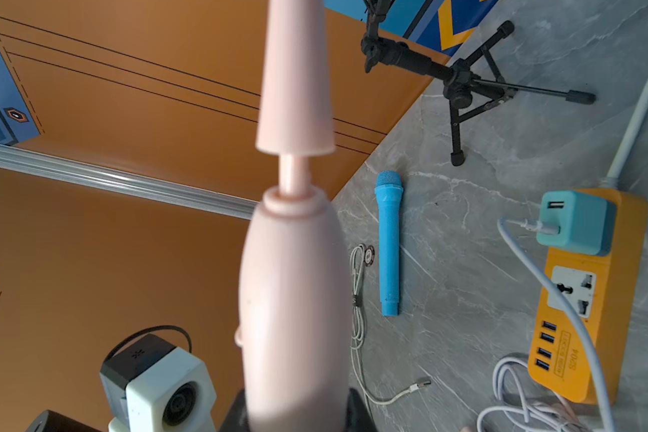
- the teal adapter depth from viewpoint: 24.2 cm.
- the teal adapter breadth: 5.4 cm.
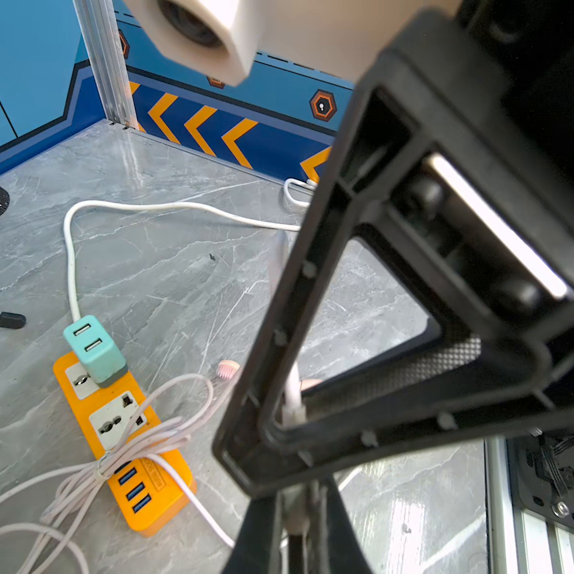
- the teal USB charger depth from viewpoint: 25.1 cm.
